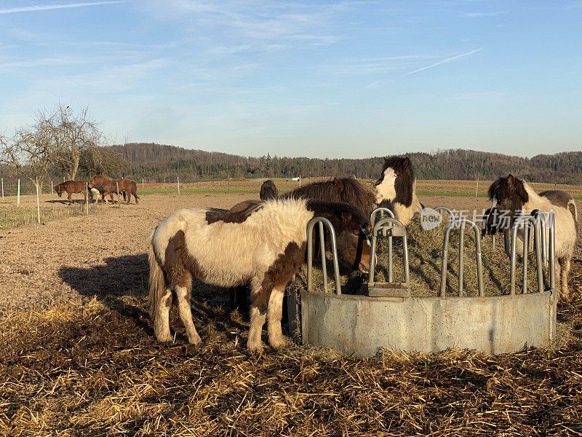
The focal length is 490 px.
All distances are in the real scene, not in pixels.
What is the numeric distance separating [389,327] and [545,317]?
1.77 metres

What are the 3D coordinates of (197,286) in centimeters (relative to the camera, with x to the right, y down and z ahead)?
(-160, 116, 844)

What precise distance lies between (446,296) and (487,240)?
2.97 meters

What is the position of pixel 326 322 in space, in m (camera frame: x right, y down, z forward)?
(0.36, 1.07, 5.10)

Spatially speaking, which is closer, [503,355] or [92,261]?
[503,355]

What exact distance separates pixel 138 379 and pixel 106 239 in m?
11.1

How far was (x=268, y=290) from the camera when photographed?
5.31 meters

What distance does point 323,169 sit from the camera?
244ft

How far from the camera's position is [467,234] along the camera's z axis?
7.23 m

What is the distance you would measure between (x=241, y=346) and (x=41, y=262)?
7.17 meters

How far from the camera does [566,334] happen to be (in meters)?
5.56

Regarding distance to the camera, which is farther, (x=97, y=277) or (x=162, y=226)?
(x=97, y=277)

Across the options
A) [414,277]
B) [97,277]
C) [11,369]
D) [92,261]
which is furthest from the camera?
[92,261]

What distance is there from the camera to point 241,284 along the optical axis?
5.59 m

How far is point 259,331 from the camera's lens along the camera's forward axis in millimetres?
5215

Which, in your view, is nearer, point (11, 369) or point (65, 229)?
point (11, 369)

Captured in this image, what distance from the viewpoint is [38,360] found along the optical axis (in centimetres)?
500

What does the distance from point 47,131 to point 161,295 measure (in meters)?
31.4

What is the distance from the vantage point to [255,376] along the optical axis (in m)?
4.45

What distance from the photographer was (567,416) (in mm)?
3660

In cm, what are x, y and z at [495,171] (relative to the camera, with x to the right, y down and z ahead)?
(3160, -724, 7606)

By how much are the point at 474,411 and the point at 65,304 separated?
5.72 m

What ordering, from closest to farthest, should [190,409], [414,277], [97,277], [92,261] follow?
[190,409] < [414,277] < [97,277] < [92,261]
